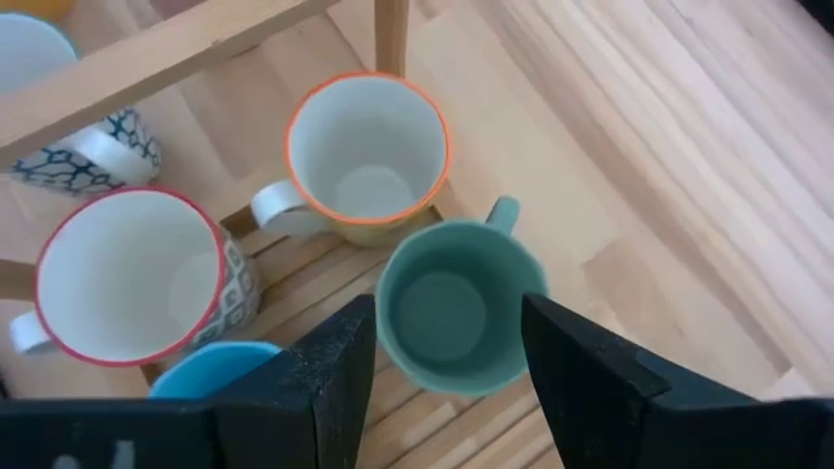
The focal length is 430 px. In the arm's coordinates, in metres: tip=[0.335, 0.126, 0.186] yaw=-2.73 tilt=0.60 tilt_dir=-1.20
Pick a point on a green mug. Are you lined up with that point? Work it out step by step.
Green mug: pixel (455, 306)
Spot straight below the gripper: (420, 329)
Gap right in the image ≈ 0.026 m
Gap up in the image ≈ 0.016 m
Image right, in the arm's axes = (cos(yaw), sin(yaw)) = (cos(-2.73), sin(-2.73)) = (-0.916, -0.400)
Image up, in the arm's axes = (-sin(yaw), cos(yaw)) = (0.400, -0.916)
Move = gap right × image right + gap up × image up = 0.026 × (-0.916, -0.400) + 0.016 × (0.400, -0.916) = (-0.017, -0.025) m
Target = tip + move = (0.335, 0.126) + (-0.017, -0.025) = (0.318, 0.101) m
Length of the move = √((-0.017)² + (-0.025)²) = 0.030 m
Lined up (within 0.02 m)? 0.030 ≥ 0.02, so no
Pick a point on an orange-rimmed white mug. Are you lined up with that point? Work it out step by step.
Orange-rimmed white mug: pixel (368, 149)
Spot straight below the gripper: (420, 329)
Gap right in the image ≈ -0.037 m
Gap up in the image ≈ 0.116 m
Image right, in the arm's axes = (cos(yaw), sin(yaw)) = (cos(-2.73), sin(-2.73)) = (-0.916, -0.400)
Image up, in the arm's axes = (-sin(yaw), cos(yaw)) = (0.400, -0.916)
Move = gap right × image right + gap up × image up = -0.037 × (-0.916, -0.400) + 0.116 × (0.400, -0.916) = (0.080, -0.091) m
Target = tip + move = (0.335, 0.126) + (0.080, -0.091) = (0.415, 0.035) m
Length of the move = √(0.080² + (-0.091)²) = 0.121 m
Lined up (within 0.02 m)? 0.121 ≥ 0.02, so no
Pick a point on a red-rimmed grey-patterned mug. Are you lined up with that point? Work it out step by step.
Red-rimmed grey-patterned mug: pixel (130, 282)
Spot straight below the gripper: (420, 329)
Gap right in the image ≈ -0.166 m
Gap up in the image ≈ 0.023 m
Image right, in the arm's axes = (cos(yaw), sin(yaw)) = (cos(-2.73), sin(-2.73)) = (-0.916, -0.400)
Image up, in the arm's axes = (-sin(yaw), cos(yaw)) = (0.400, -0.916)
Move = gap right × image right + gap up × image up = -0.166 × (-0.916, -0.400) + 0.023 × (0.400, -0.916) = (0.161, 0.045) m
Target = tip + move = (0.335, 0.126) + (0.161, 0.045) = (0.496, 0.171) m
Length of the move = √(0.161² + 0.045²) = 0.167 m
Lined up (within 0.02 m)? 0.167 ≥ 0.02, so no
